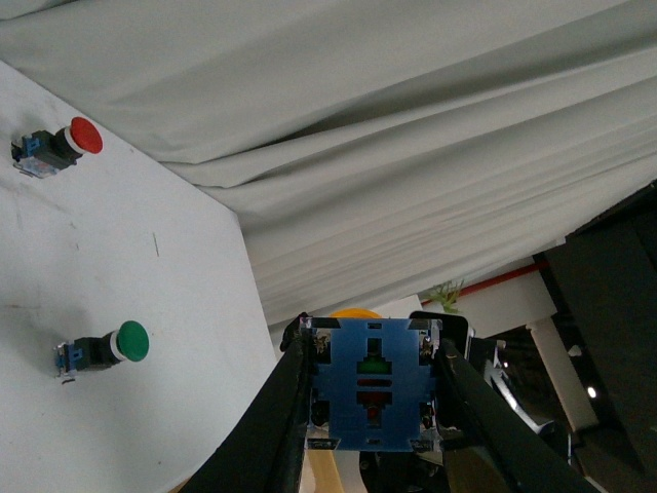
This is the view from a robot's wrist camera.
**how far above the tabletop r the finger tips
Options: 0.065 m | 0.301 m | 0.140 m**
0.301 m

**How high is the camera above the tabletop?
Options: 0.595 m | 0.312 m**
0.312 m

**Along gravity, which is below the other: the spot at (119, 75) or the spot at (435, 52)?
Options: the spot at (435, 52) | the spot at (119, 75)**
the spot at (119, 75)

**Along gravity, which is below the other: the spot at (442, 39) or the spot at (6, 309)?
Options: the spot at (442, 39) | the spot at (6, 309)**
the spot at (6, 309)

